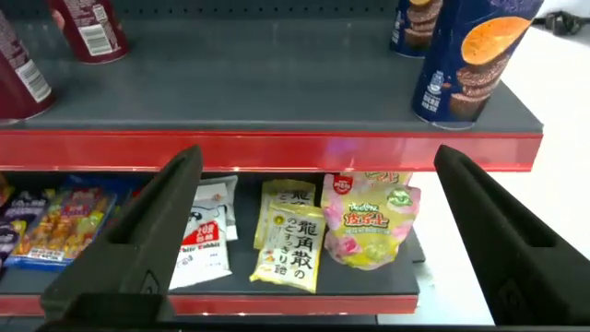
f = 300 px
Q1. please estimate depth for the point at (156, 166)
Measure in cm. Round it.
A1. 30

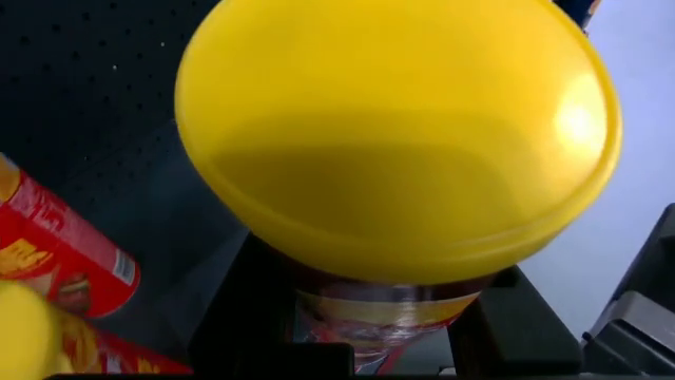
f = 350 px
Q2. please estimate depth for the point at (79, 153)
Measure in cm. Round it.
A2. 36

